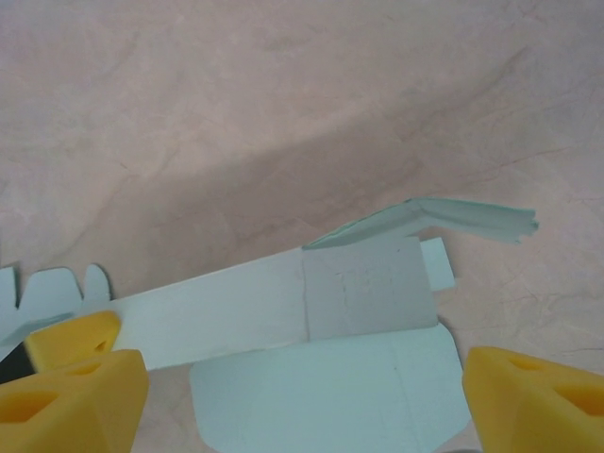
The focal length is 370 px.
How much farther away does point (393, 362) sit than point (346, 316)? I need it in mm. Number only. Answer: 113
Looking at this photo, what's the depth of point (411, 148)? I need it in mm. Number only. Answer: 259
Of point (71, 277) and point (443, 50), is the latter farther from the camera? Return a boolean. Answer: False
Can you tell how far point (347, 294) is from the camera? I need it in mm. Number only. Answer: 142
What's the z-distance of point (547, 142) from the camera? I need it in mm. Number only. Answer: 227
Not the pixel distance, the real one: how far is point (547, 142) from point (71, 277)? I need it in mm. Number only. Answer: 432
